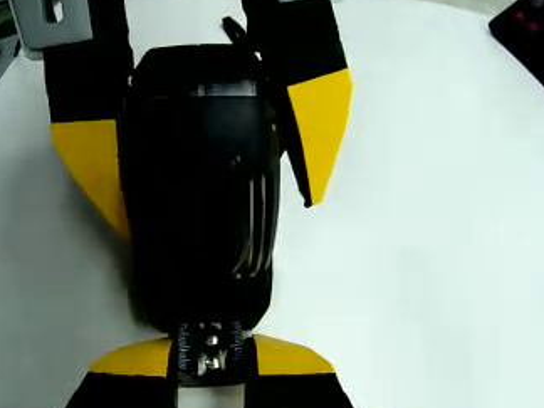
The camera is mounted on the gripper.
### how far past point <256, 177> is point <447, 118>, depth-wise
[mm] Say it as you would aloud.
One hundred forty-one millimetres

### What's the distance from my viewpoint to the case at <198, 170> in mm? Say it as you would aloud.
Ninety-two millimetres

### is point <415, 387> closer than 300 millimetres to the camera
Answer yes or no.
Yes

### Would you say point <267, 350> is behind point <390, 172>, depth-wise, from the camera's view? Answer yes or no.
No

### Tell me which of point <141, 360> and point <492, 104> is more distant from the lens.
Point <492, 104>

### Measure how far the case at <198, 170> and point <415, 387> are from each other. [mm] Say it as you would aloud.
One hundred twenty millimetres

